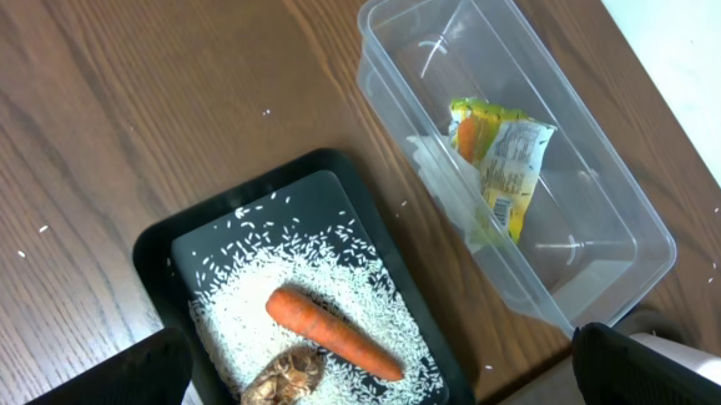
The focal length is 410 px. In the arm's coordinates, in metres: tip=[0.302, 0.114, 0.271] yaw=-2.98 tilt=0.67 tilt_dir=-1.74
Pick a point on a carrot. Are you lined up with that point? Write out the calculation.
Carrot: at (293, 309)
Spot straight below the gripper: (305, 292)
Gap right in the picture ≈ -0.010 m
Gap up in the picture ≈ -0.013 m
Picture right, in the arm's axes = (cos(yaw), sin(yaw)) = (cos(-2.98), sin(-2.98)) = (-0.987, -0.161)
Picture up, in the arm's axes = (-sin(yaw), cos(yaw)) = (0.161, -0.987)
Move = gap right × picture right + gap up × picture up = -0.010 × (-0.987, -0.161) + (-0.013) × (0.161, -0.987) = (0.008, 0.014) m
New position = tip + move = (0.302, 0.114) + (0.008, 0.014) = (0.310, 0.128) m
Distance to move = √(0.008² + 0.014²) = 0.016 m
Lined up (within 0.02 m)? 0.016 < 0.02, so yes
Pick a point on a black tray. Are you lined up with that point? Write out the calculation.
Black tray: at (171, 284)
Spot straight below the gripper: (305, 292)
Gap right in the picture ≈ -0.110 m
Gap up in the picture ≈ 0.006 m
Picture right, in the arm's axes = (cos(yaw), sin(yaw)) = (cos(-2.98), sin(-2.98)) = (-0.987, -0.161)
Picture up, in the arm's axes = (-sin(yaw), cos(yaw)) = (0.161, -0.987)
Move = gap right × picture right + gap up × picture up = -0.110 × (-0.987, -0.161) + 0.006 × (0.161, -0.987) = (0.110, 0.012) m
New position = tip + move = (0.302, 0.114) + (0.110, 0.012) = (0.412, 0.126) m
Distance to move = √(0.110² + 0.012²) = 0.111 m
Lined up (within 0.02 m)? 0.111 ≥ 0.02, so no
